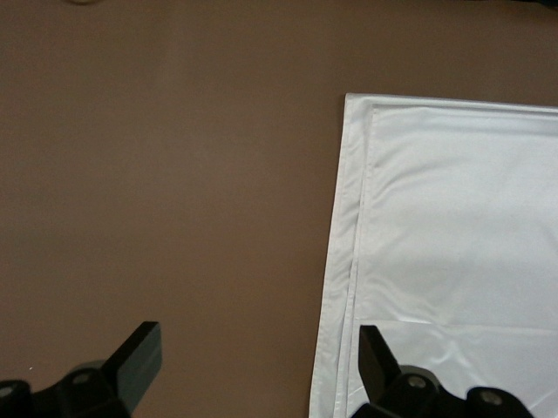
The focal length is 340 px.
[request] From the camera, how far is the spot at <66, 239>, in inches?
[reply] Around 23.4in.
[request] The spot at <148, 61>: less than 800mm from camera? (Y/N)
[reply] Y
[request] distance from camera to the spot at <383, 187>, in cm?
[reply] The depth is 54.8cm.
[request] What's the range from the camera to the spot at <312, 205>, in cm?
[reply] About 56.1cm from the camera.
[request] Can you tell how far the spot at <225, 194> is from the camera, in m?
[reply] Close to 0.570m.
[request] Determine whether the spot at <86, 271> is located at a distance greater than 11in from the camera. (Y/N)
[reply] Y
